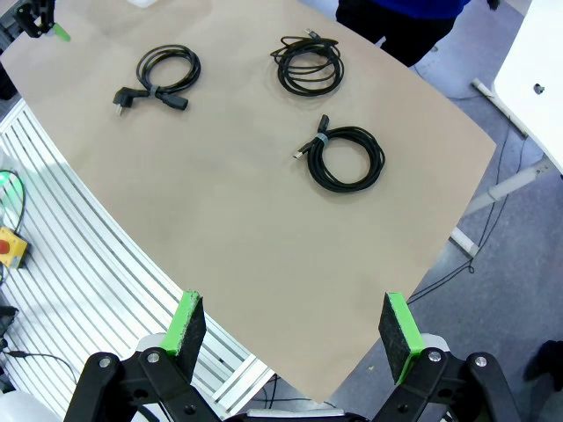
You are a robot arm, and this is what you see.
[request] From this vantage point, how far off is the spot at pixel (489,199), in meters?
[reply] 1.017 m
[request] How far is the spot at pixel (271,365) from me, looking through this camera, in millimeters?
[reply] 440 mm
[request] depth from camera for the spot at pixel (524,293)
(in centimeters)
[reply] 139.0 cm
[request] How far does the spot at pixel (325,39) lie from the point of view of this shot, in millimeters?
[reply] 537 mm
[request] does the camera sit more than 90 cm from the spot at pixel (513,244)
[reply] yes
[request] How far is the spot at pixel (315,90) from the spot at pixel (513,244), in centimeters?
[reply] 159.8 cm
